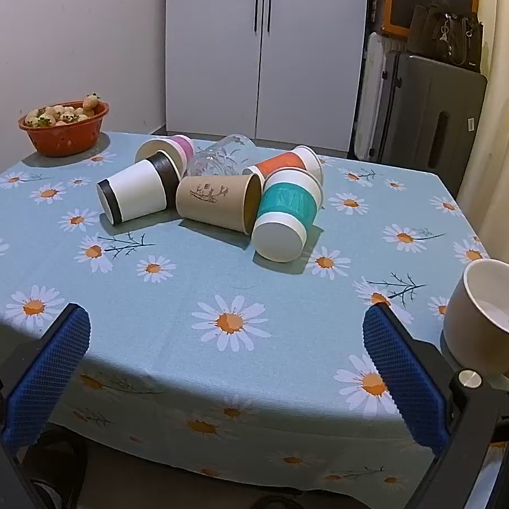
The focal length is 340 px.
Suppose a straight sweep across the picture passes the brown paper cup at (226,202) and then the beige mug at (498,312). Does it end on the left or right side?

right

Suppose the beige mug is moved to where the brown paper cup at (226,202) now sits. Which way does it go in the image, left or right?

left

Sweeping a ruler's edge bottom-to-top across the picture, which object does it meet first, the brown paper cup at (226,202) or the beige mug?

the beige mug

